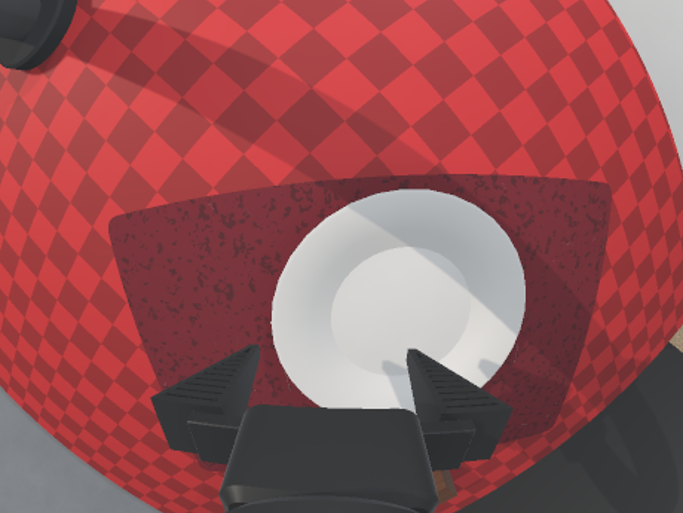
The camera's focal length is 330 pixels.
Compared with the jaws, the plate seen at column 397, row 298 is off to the right.
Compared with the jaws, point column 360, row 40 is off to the right.
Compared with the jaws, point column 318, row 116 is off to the left.
